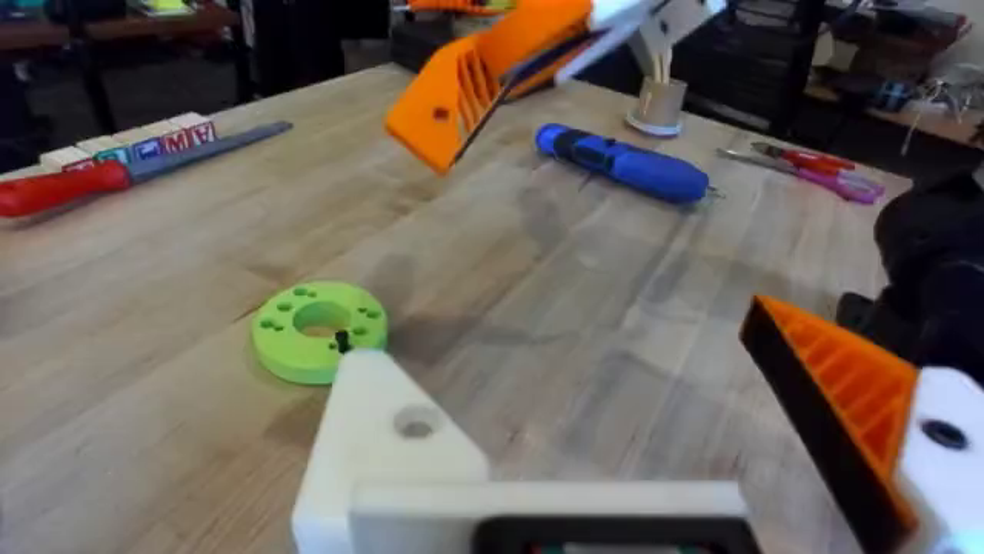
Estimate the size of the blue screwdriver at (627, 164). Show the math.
Real size ≈ 20.6 cm
Endpoints: (537, 135), (706, 191)
Apparent size = √((706 − 537)² + (191 − 135)²) = 178 px
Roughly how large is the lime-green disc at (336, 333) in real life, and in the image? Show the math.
Real size ≈ 8.6 cm
Endpoints: (252, 333), (386, 333)
Apparent size = 386 − 252 = 134 px
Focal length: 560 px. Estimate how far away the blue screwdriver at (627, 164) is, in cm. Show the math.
Distance from the camera = focal length × real size ÷ apparent size = 560 × 20.6 ÷ 178 = 64.8 cm
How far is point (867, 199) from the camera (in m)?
0.69
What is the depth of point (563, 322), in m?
0.44
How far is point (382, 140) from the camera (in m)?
0.67
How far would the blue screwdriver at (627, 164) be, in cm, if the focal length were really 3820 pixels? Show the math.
Distance from the camera = focal length × real size ÷ apparent size = 3820 × 20.6 ÷ 178 = 442.1 cm
